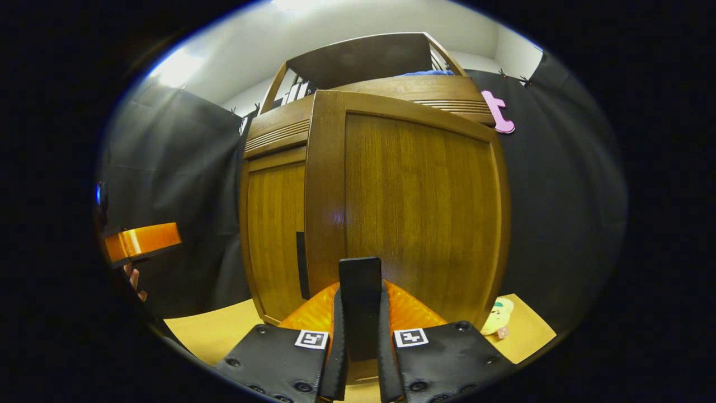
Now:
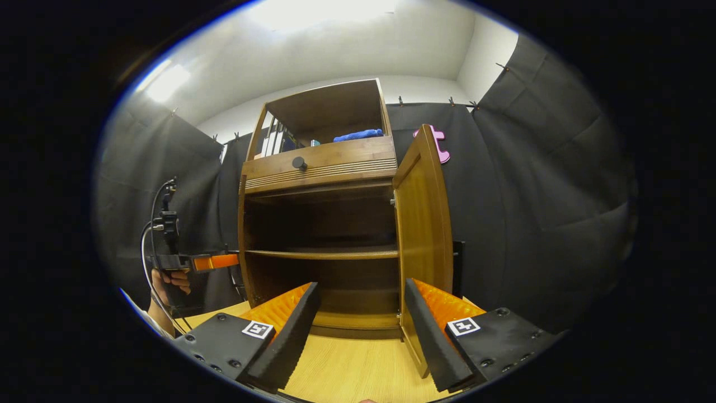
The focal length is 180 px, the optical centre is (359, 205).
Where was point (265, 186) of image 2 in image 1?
[278, 141]
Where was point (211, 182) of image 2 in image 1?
[228, 156]
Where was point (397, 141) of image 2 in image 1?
hidden
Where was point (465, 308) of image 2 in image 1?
on the gripper
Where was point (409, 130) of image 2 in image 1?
hidden
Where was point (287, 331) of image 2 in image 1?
on the gripper
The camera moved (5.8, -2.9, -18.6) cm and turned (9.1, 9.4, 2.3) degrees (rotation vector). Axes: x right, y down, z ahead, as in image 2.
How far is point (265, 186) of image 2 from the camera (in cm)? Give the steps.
Same point in image 1: (278, 141)
Lens distortion: too large to triangulate
Depth by eye ≈ 54.0 cm
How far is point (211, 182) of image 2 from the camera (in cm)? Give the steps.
Same point in image 1: (228, 156)
Lens distortion: too large to triangulate
Depth by eye ≈ 100.1 cm
